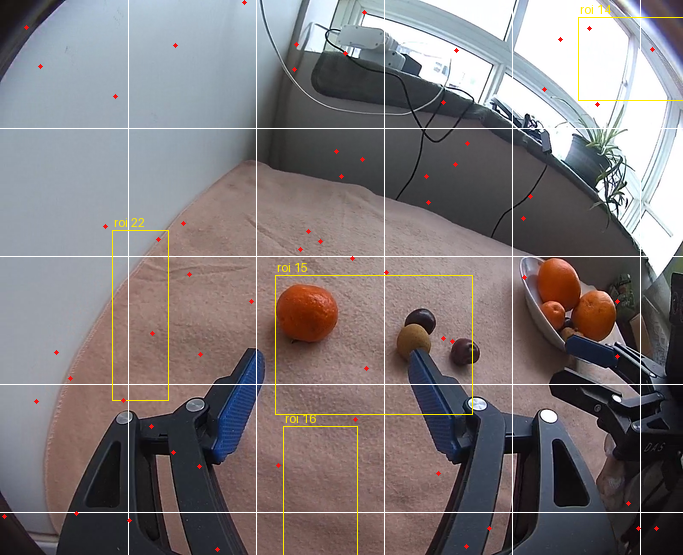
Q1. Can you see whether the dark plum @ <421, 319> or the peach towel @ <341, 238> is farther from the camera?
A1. The peach towel is the more distant one.

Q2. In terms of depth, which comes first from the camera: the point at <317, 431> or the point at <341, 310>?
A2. Looks like the point at <317, 431>.

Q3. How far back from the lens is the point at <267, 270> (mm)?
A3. Looks like 212 millimetres.

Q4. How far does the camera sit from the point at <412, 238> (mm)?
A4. It's roughly 298 millimetres from the lens.

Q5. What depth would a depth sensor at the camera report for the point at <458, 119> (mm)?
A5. 358 millimetres from the camera.

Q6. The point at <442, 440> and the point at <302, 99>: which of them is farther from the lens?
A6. Looks like the point at <302, 99>.

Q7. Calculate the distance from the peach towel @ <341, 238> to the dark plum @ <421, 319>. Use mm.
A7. ~118 millimetres

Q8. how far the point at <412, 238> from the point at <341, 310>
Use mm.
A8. Just about 149 millimetres.

